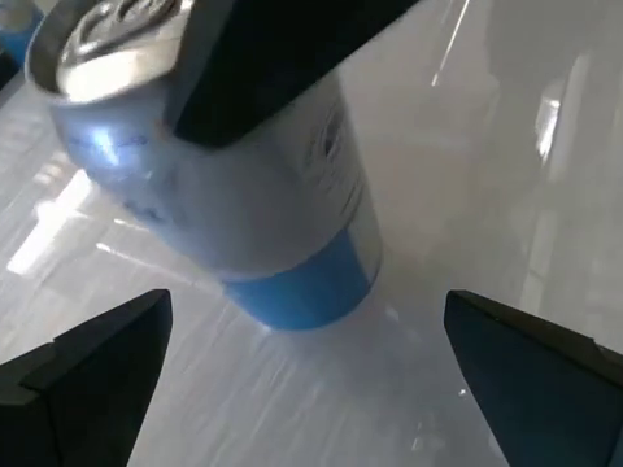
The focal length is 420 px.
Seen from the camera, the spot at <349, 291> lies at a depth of 15.6 cm.
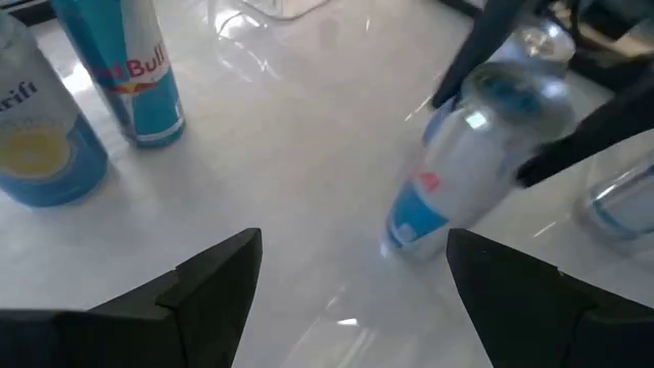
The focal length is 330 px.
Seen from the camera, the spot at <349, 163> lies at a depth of 29.9 cm.
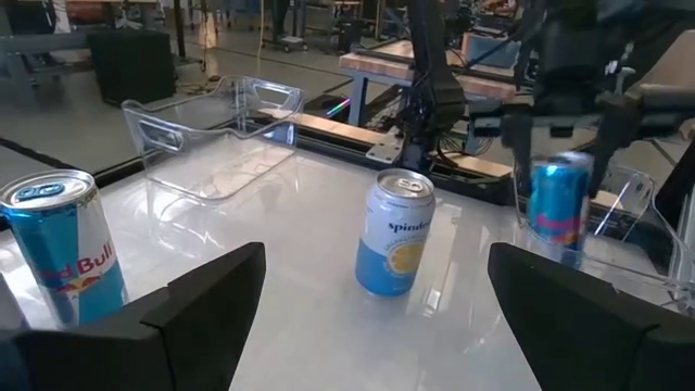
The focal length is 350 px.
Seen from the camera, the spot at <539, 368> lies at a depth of 8.4 cm.
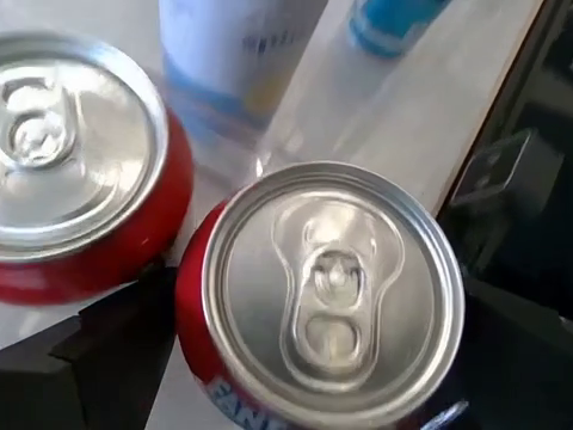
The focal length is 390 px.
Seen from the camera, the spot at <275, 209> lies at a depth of 8.1 cm.
